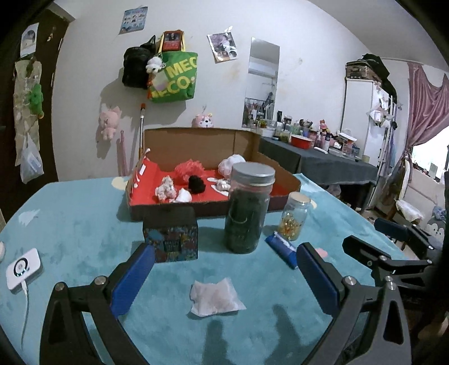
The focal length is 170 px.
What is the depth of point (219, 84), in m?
1.155
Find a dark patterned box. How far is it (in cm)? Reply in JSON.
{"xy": [171, 239], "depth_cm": 19.8}
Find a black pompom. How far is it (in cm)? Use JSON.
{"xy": [196, 184], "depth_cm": 38.9}
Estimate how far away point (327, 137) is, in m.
1.216
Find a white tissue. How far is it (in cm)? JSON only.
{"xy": [215, 299], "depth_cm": 16.3}
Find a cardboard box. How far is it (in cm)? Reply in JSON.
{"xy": [213, 149], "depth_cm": 52.6}
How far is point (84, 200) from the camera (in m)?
0.318
